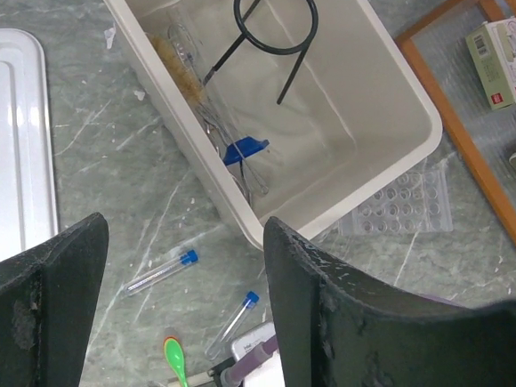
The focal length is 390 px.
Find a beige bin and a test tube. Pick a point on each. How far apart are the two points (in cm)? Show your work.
Beige bin: pixel (352, 129), depth ≈ 43.5 cm
Test tube: pixel (179, 262), depth ≈ 41.6 cm
Offset in the image plane ≈ 24.5 cm
Depth offset = 43.5 - 41.6 = 1.9 cm
Straight-line distance = sqrt(offset in the image plane^2 + depth offset^2) = sqrt(24.5^2 + 1.9^2) = 24.6 cm
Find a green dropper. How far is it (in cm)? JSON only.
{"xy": [172, 346], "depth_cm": 38.9}
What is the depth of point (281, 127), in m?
0.469
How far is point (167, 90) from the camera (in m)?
0.297
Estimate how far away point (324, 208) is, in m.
0.317
